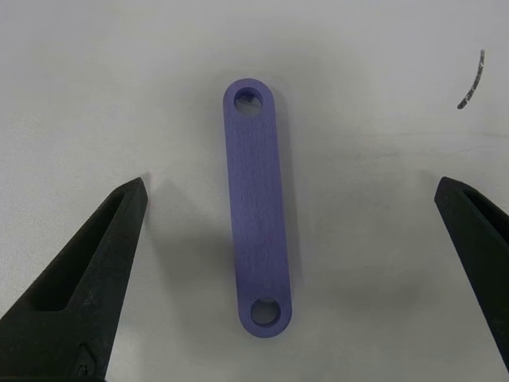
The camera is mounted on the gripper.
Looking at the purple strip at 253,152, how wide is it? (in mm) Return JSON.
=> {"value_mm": 17}
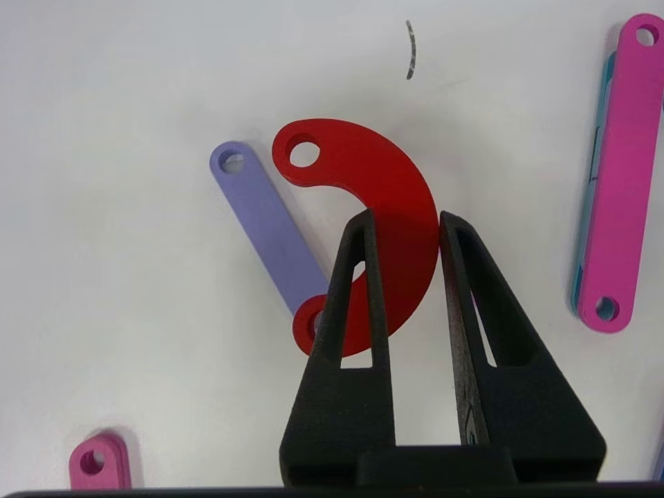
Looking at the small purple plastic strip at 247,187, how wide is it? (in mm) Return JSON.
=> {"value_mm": 19}
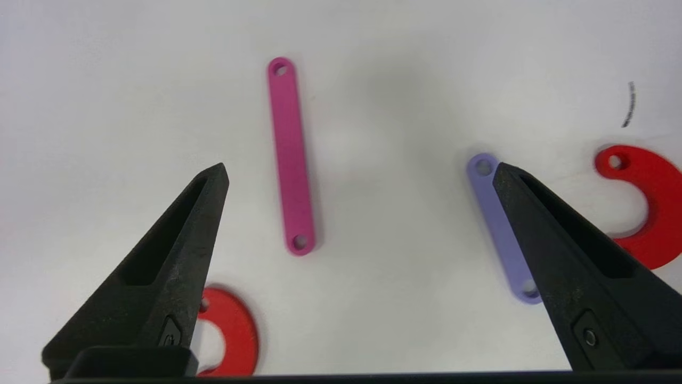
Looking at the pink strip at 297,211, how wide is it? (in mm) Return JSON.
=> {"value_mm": 19}
